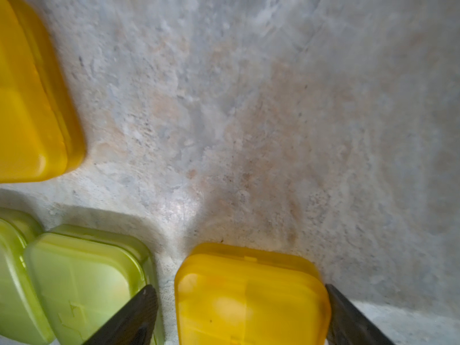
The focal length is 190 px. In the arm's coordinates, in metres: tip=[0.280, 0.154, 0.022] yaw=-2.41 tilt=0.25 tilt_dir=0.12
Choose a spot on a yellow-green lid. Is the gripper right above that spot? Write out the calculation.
Yellow-green lid: at (89, 267)
Going straight down, the gripper lands at: (236, 293)
Error right in the image ≈ -0.076 m
Error up in the image ≈ 0.007 m
Image right, in the arm's axes = (cos(yaw), sin(yaw)) = (cos(-2.41), sin(-2.41)) = (-0.744, -0.668)
Image up, in the arm's axes = (-sin(yaw), cos(yaw)) = (0.668, -0.744)
Move = error right · image right + error up · image up = -0.076 · (-0.744, -0.668) + 0.007 · (0.668, -0.744) = (0.061, 0.046) m
Goal = tip + move = (0.280, 0.154) + (0.061, 0.046) = (0.341, 0.200) m
Distance to move = √(0.061² + 0.046²) = 0.076 m
Lined up (within 0.02 m)? 0.076 ≥ 0.02, so no
